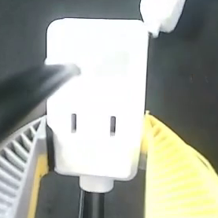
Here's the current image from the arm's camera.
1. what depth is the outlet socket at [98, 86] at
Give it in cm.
about 11.9 cm
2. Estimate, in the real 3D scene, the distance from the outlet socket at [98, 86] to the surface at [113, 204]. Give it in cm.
about 9.9 cm
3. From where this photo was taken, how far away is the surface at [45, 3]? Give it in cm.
about 24.0 cm
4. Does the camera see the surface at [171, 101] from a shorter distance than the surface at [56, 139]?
no
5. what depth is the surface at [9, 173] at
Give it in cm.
about 9.8 cm
